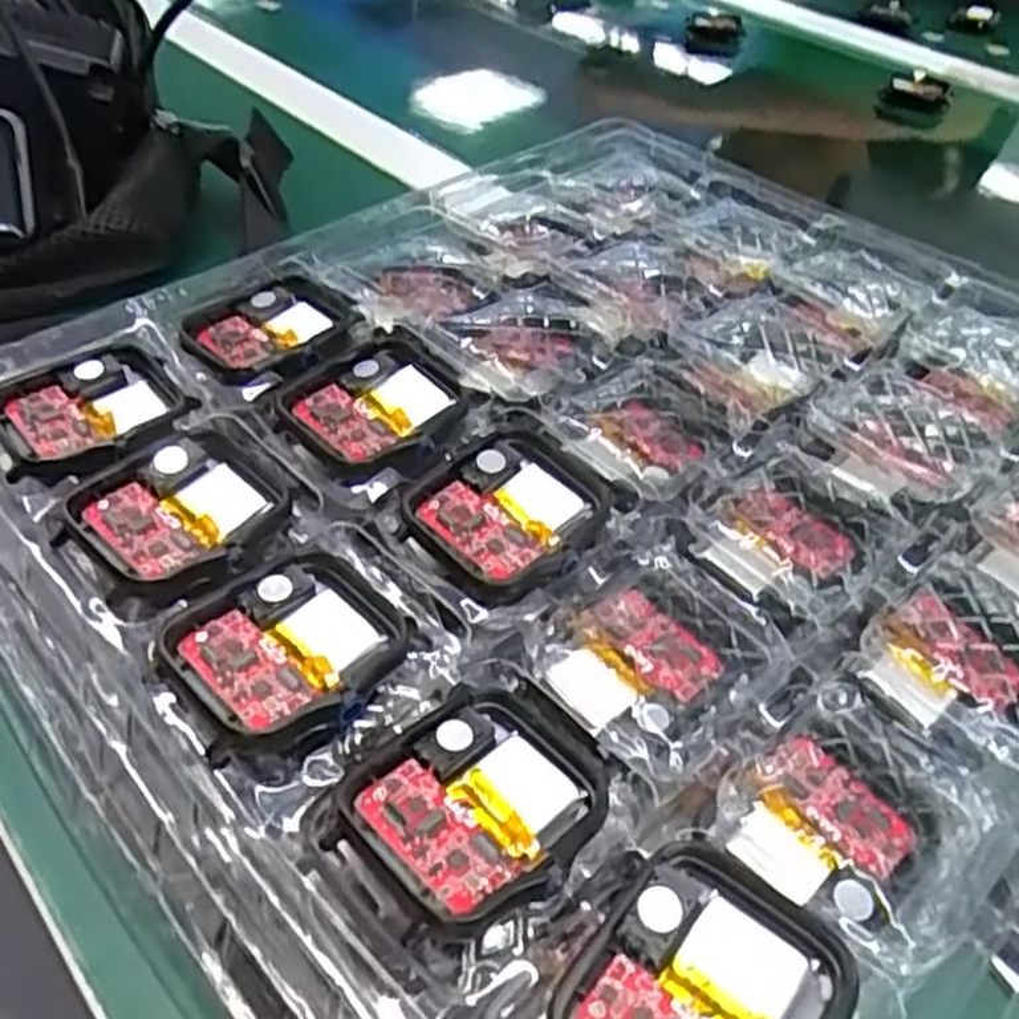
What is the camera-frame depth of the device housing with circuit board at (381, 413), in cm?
24.0
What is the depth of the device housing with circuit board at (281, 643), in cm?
18.3
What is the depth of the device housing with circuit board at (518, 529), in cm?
21.6
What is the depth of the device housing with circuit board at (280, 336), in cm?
26.1
